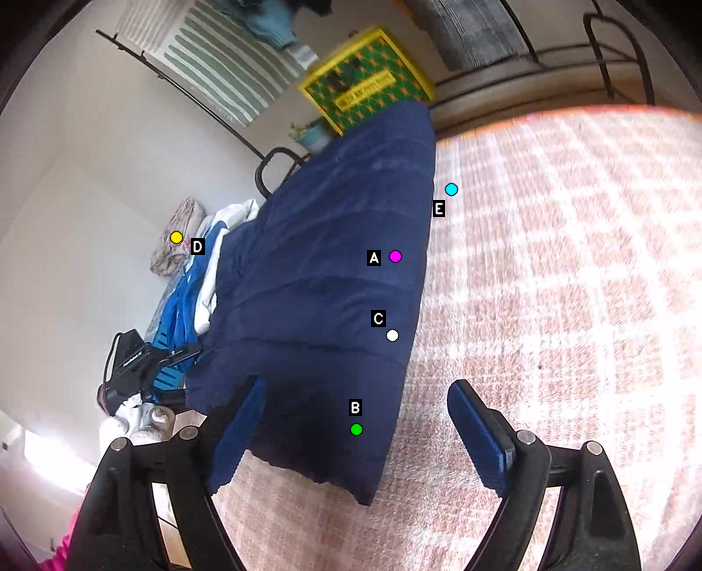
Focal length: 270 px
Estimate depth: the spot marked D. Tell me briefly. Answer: Roughly 64.3 inches from the viewpoint.
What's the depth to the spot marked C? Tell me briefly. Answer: Approximately 6.4 inches.
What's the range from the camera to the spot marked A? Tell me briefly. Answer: Close to 7.3 inches.
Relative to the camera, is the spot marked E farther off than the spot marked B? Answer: Yes.
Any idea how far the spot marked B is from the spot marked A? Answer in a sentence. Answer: It's about 4.6 inches.
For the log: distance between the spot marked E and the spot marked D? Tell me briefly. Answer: Just about 79.2 inches.
